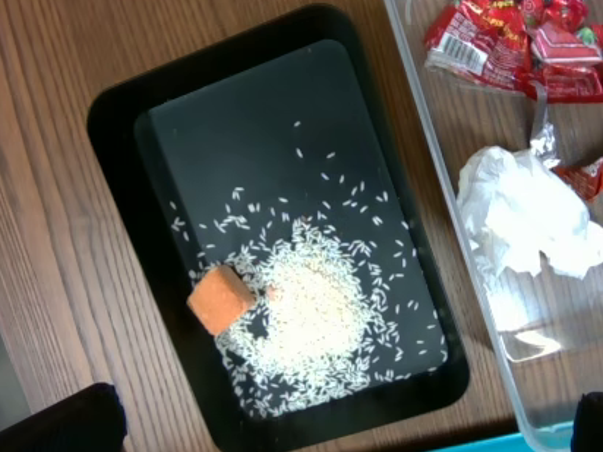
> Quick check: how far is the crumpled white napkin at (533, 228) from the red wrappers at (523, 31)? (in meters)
0.123
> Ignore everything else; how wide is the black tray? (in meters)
0.189
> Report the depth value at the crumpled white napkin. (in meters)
0.279
